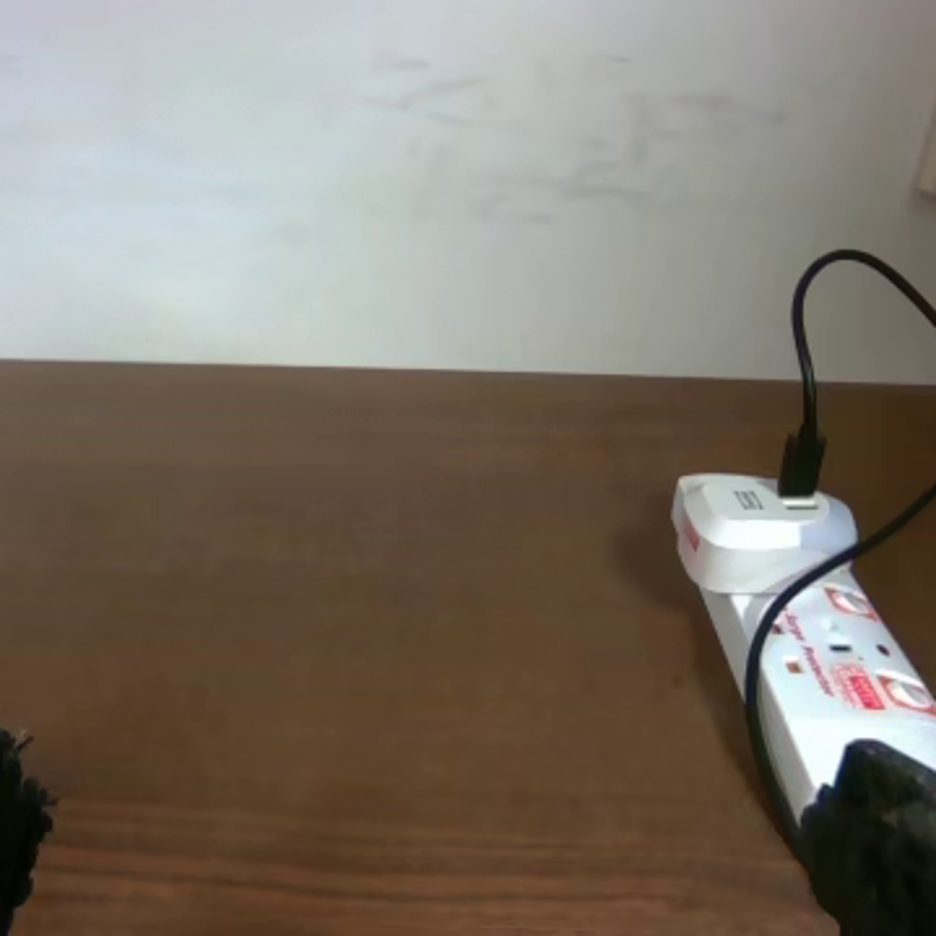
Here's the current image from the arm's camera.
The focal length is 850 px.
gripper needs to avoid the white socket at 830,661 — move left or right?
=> left
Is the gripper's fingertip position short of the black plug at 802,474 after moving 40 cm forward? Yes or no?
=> no
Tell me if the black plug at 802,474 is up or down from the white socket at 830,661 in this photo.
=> up
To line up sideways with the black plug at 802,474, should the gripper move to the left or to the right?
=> right
